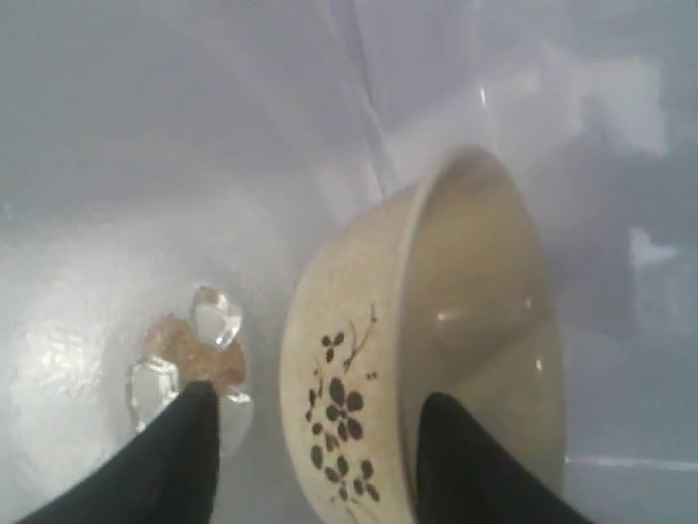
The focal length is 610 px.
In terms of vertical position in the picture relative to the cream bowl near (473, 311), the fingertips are further down.
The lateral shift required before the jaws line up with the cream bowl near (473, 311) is 0.05 metres to the right.
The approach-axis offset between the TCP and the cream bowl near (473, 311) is 0.08 metres.
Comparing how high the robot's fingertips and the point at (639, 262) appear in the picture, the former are lower.
